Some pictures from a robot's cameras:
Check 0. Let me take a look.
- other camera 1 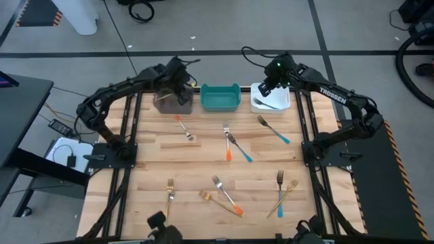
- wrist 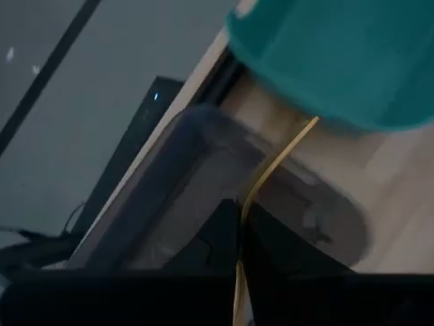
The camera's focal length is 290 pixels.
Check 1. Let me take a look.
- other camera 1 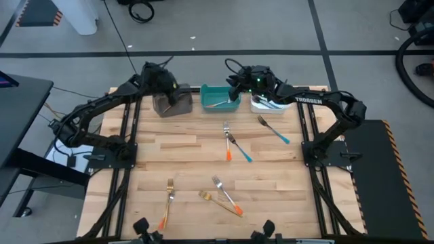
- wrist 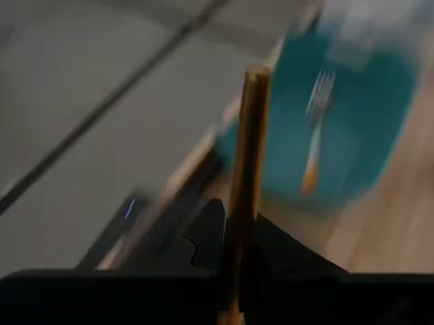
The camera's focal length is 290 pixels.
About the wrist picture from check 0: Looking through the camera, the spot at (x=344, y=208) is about 17.3 cm away.
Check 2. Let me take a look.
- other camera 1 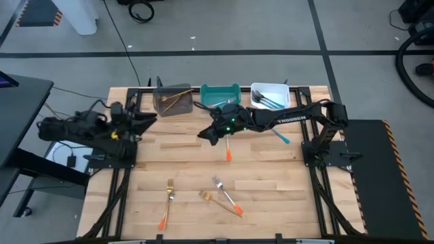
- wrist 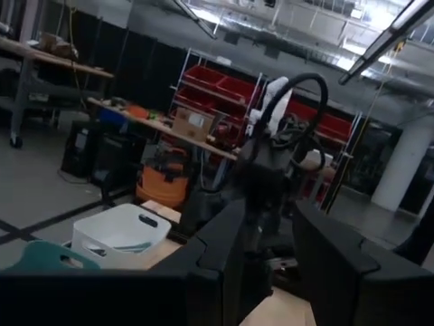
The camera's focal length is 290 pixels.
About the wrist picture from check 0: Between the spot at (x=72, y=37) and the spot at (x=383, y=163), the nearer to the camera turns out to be the spot at (x=383, y=163).
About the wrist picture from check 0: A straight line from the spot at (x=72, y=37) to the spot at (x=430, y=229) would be 150.5 cm long.
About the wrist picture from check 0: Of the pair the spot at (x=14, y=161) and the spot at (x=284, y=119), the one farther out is the spot at (x=14, y=161).
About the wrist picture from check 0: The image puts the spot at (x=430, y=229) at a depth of 22.1 cm.
